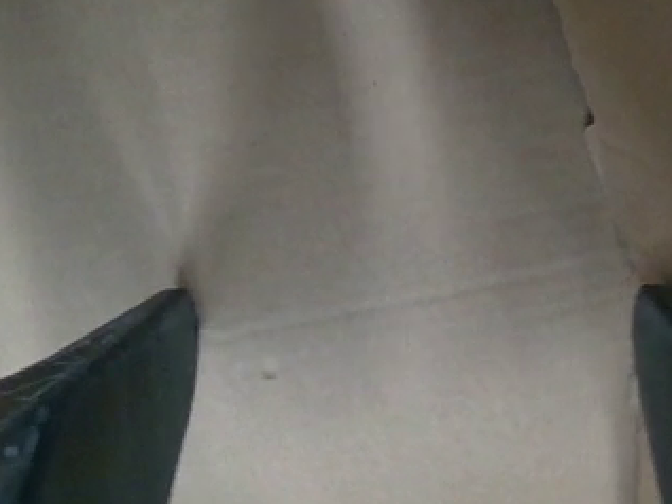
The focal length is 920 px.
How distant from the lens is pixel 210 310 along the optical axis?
157mm

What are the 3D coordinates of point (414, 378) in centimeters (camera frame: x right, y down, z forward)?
(1.4, 2.2, 16.3)

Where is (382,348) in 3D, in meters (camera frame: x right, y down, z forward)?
(0.009, 0.016, 0.161)

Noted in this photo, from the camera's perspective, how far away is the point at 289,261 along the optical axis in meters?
0.15

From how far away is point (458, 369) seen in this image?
6.42 inches

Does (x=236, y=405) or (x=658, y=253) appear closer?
(x=658, y=253)

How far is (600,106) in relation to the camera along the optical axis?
13.5 centimetres

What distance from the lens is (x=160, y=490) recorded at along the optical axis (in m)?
0.14

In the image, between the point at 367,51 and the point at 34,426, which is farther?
the point at 367,51

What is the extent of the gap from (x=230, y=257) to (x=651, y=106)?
7.1cm

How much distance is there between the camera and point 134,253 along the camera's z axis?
0.15m

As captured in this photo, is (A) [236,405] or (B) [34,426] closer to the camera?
(B) [34,426]

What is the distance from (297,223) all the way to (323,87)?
23mm

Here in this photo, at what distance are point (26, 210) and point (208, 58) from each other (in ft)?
0.13

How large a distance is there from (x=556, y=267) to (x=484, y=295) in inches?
0.52

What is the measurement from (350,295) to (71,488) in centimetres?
6.4

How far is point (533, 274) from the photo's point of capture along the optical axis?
6.06 inches

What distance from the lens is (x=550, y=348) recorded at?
161 millimetres

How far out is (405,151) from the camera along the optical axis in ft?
0.47

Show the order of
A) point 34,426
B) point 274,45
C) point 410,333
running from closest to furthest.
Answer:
point 34,426
point 274,45
point 410,333

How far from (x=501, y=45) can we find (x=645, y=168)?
0.094ft

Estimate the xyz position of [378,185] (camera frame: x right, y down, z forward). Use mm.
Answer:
(7, -11, 147)

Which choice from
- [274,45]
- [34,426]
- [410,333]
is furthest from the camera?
[410,333]
